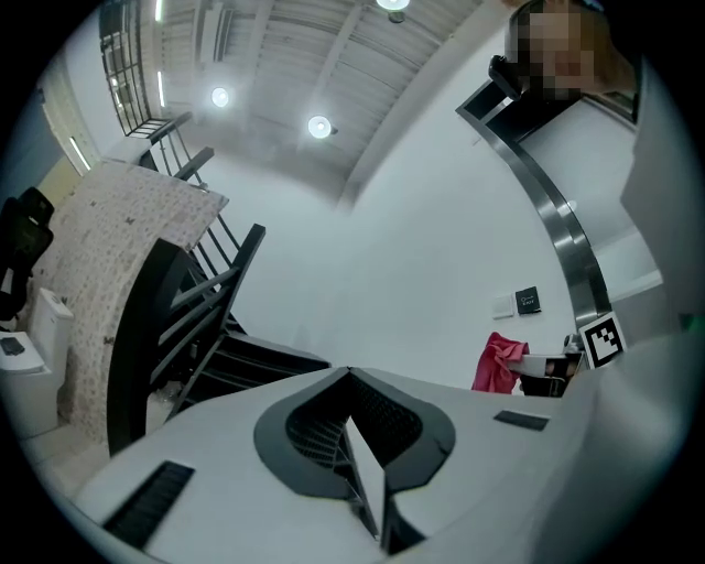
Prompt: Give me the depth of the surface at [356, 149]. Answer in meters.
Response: approximately 3.602 m

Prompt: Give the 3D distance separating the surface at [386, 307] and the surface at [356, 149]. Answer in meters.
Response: approximately 4.227 m

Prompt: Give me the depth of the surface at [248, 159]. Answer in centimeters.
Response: approximately 307.6 cm

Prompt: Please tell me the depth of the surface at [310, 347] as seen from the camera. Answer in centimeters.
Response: approximately 273.6 cm

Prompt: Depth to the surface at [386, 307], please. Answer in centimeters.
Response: approximately 124.1 cm

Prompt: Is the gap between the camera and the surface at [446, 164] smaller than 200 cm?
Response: yes

